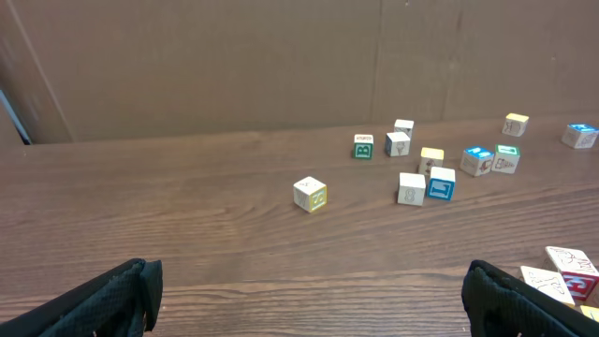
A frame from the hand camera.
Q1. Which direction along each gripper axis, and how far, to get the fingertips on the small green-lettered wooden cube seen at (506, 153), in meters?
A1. right: 0.293 m; down: 0.096 m; forward: 0.325 m

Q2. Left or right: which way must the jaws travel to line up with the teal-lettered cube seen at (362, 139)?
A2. right

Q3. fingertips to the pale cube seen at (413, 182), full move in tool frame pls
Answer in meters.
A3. right: 0.141 m; down: 0.110 m; forward: 0.264 m

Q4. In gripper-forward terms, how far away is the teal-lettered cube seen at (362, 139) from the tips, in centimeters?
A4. ~38.8 cm

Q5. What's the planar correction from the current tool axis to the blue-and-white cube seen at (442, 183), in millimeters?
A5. right: 178 mm; down: 111 mm

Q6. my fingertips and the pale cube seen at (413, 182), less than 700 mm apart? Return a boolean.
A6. true

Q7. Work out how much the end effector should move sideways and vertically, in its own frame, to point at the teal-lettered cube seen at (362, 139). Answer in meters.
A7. right: 0.099 m; down: 0.100 m

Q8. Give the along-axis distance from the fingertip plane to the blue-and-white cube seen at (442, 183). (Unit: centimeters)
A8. ~26.5 cm

